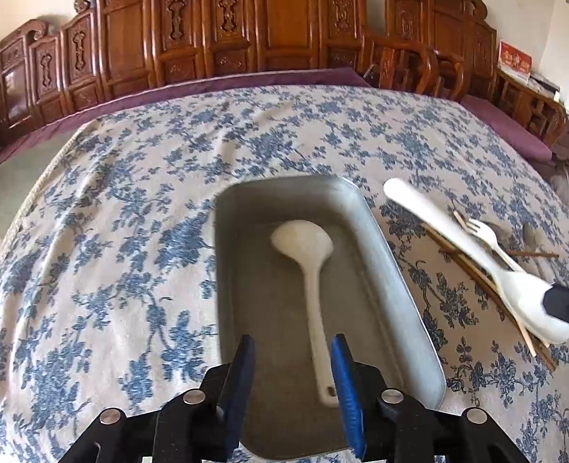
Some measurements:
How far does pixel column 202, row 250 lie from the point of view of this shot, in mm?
262 millimeters.
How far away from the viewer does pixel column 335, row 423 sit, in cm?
15.6 centimeters.
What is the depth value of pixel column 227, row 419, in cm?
6.5 centimeters.
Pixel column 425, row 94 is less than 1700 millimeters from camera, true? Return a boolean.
True
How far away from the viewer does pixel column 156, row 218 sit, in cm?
29.6 centimeters.
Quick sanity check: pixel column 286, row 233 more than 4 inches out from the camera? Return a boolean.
True
